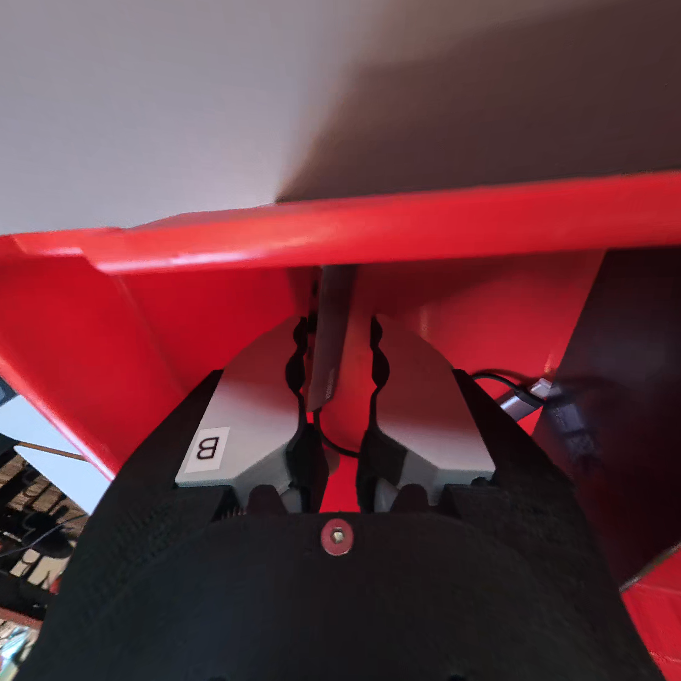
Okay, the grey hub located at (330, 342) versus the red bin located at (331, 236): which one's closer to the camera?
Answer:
red bin
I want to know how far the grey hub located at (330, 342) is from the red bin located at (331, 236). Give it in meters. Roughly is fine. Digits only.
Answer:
0.11
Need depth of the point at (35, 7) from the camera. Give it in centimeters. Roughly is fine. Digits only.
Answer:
10
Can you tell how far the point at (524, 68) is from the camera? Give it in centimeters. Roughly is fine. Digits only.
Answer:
9
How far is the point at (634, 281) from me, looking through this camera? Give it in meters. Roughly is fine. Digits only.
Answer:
0.09
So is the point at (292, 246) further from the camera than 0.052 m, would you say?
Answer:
Nope
